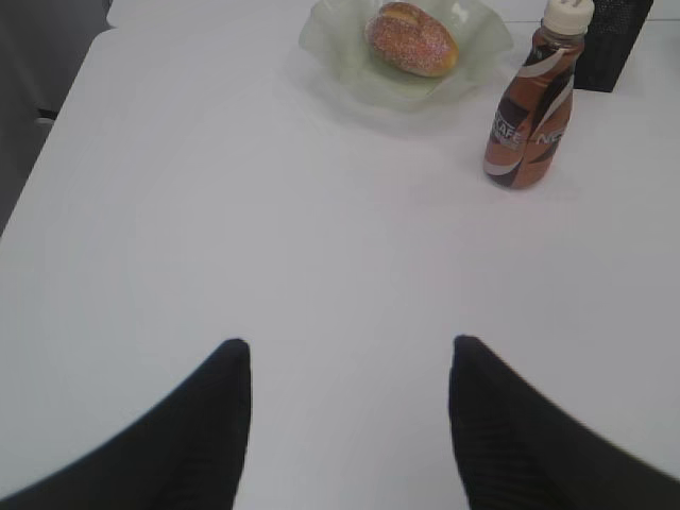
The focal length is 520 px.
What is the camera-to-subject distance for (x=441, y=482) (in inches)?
12.80

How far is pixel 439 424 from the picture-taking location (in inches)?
13.67

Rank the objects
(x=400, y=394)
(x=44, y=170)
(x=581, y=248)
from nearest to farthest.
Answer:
(x=400, y=394) → (x=581, y=248) → (x=44, y=170)

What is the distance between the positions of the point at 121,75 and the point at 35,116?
0.85m

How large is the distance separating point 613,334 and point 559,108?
176mm

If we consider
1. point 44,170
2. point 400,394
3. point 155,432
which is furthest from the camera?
point 44,170

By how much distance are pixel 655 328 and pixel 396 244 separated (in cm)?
20.2

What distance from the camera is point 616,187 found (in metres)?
0.48

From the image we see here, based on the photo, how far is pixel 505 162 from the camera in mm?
458

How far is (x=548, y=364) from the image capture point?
37.3 centimetres

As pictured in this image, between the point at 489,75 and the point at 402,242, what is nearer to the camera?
the point at 402,242

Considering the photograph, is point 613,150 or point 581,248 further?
point 613,150

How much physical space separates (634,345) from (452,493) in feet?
0.58

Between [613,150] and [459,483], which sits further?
[613,150]

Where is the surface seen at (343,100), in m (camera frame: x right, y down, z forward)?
(0.003, -0.147, 0.562)

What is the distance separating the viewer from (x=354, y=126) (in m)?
0.54

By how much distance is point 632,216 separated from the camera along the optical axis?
46.0 centimetres

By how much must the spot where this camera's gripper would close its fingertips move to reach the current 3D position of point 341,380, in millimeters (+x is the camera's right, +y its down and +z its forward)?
(-2, 68, 245)

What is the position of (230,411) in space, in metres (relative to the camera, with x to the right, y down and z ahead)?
(-0.021, 0.033, 0.101)

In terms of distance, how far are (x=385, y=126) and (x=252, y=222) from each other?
0.18 metres

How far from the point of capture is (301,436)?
34.3 cm

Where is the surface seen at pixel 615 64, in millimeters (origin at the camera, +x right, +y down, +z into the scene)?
(283, -179, 544)

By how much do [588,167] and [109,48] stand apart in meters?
0.54

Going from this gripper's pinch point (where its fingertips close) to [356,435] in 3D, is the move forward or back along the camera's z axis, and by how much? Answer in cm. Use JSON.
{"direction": "forward", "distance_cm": 22.3}

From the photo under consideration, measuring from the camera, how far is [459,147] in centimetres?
51.6

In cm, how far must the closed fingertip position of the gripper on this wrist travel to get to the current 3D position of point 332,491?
23.7

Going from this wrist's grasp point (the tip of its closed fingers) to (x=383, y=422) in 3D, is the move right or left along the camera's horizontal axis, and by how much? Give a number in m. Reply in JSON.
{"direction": "right", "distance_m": 0.026}
